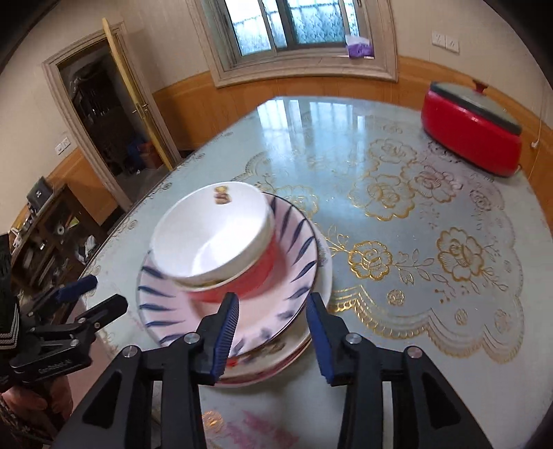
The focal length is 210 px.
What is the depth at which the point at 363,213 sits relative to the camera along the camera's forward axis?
269 mm

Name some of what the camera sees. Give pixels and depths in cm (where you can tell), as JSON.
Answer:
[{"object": "dark shelf", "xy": [44, 235]}, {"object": "striped plate", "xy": [297, 241], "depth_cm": 19.3}, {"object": "white bowl", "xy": [207, 235], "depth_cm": 21.5}]

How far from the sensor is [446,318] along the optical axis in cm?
15.7

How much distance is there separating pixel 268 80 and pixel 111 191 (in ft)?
6.365

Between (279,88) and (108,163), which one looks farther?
(108,163)

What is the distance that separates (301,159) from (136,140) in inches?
127.40

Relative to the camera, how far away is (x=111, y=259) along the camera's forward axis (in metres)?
0.327

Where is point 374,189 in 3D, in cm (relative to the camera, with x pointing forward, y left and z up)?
(29.4, -15.7, 8.1)

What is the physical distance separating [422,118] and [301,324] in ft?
1.791

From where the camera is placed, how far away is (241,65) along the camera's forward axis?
1220 millimetres

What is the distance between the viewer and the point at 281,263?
0.204 metres

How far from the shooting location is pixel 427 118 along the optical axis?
13.13 inches

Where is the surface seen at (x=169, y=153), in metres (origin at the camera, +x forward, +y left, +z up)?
(2.292, 1.280, 1.100)

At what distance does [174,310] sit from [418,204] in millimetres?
348

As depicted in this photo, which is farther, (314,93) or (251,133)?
(314,93)

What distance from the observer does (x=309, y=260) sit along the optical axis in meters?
0.171

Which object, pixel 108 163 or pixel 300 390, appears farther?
pixel 108 163

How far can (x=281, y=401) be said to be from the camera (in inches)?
6.06
